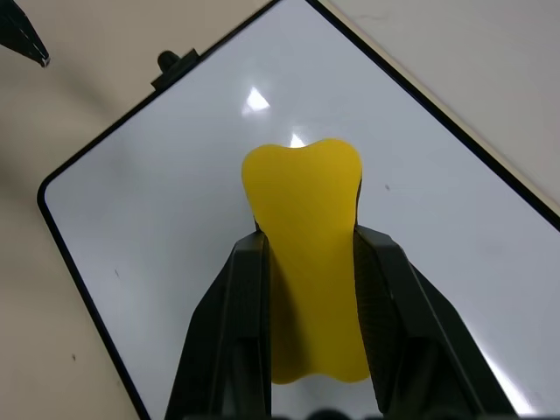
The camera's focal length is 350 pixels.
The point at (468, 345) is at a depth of 62 millimeters.
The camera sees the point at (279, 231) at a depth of 97 millimeters.
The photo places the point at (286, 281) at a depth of 96 millimeters.
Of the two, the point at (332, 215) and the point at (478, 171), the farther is the point at (478, 171).
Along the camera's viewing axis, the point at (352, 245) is 96 millimeters out.
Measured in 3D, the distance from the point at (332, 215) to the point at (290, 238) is 14 millimeters.
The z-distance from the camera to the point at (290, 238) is 96 millimeters.
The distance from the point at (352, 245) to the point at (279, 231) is 21 millimeters.
